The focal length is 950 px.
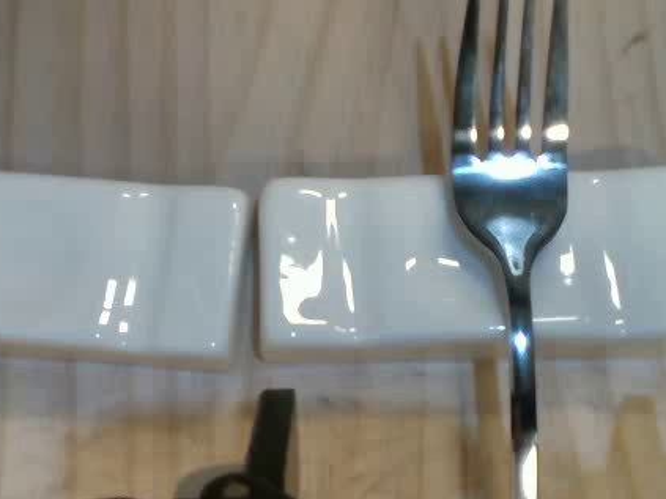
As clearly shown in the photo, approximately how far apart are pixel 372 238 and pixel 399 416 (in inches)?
1.80

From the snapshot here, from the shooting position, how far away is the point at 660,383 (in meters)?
0.24

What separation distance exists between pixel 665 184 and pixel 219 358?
11.3cm

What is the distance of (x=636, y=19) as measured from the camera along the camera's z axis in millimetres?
252

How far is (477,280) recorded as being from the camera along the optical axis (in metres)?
0.22

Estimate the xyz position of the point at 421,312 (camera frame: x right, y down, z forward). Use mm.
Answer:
(20, 15, 220)

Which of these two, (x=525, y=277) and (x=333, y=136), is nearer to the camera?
(x=525, y=277)

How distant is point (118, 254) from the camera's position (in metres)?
0.23

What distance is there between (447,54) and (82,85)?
0.316ft

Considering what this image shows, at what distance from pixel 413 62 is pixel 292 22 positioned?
34 mm

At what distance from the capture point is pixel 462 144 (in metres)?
0.22

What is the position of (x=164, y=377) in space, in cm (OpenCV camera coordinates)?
(-4.2, 3.2, 23.8)

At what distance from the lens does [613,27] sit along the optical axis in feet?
0.83

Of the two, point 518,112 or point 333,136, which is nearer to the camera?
point 518,112

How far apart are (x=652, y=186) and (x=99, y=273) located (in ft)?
0.43

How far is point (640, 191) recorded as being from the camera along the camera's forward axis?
226mm

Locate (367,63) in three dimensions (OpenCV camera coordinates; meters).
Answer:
(0.009, -0.049, 0.251)

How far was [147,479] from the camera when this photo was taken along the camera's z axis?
234 millimetres

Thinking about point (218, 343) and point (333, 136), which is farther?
point (333, 136)

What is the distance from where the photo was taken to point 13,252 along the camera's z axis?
0.23 metres

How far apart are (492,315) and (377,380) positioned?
35mm
